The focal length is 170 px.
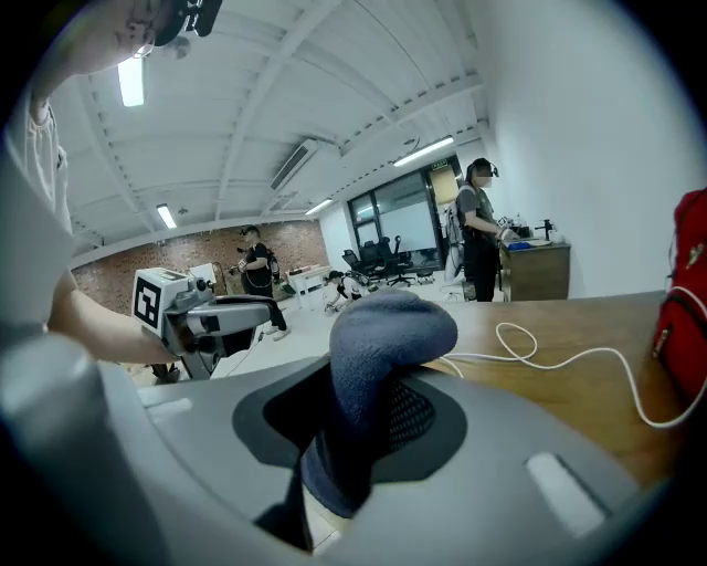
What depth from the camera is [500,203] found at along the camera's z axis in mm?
2448

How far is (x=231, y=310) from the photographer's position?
0.165 metres

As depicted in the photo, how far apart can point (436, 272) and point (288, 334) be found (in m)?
3.548

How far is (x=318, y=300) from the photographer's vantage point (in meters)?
4.080

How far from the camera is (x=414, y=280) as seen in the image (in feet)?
11.699

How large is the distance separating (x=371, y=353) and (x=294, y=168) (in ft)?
10.657

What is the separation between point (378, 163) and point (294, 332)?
409.1 centimetres

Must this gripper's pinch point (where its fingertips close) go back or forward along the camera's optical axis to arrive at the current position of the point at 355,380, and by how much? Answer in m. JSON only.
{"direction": "back", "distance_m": 0.031}

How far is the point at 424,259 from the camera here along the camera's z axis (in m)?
4.301

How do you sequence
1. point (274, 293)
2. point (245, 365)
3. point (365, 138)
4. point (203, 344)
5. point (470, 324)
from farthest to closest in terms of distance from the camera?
point (274, 293), point (365, 138), point (245, 365), point (470, 324), point (203, 344)

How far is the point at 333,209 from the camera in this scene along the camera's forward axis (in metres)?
5.441

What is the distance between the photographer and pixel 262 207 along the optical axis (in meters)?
4.229

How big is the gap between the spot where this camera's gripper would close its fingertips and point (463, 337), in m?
0.346

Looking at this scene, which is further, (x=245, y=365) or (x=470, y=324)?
(x=245, y=365)

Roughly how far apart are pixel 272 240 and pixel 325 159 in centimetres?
320.3

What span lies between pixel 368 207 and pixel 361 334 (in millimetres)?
5372

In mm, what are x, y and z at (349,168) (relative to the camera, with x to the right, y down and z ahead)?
(-115, -2595, 3562)

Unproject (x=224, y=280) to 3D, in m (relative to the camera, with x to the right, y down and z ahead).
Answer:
(-3.342, 0.061, 3.687)

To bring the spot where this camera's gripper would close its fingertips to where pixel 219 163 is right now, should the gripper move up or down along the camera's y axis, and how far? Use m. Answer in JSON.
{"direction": "up", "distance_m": 1.959}

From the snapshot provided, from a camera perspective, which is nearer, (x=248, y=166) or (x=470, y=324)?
(x=470, y=324)

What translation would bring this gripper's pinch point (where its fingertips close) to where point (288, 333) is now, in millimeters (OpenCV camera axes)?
(-1028, 822, 2364)

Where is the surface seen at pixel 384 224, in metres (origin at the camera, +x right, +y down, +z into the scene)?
(0.904, -1.571, 4.791)

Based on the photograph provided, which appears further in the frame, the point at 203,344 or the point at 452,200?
the point at 452,200

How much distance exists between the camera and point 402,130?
7.459 ft

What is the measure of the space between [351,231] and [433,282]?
3.197 meters

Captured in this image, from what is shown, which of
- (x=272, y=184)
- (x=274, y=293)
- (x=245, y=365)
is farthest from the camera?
(x=274, y=293)

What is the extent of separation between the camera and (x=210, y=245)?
360.0 cm
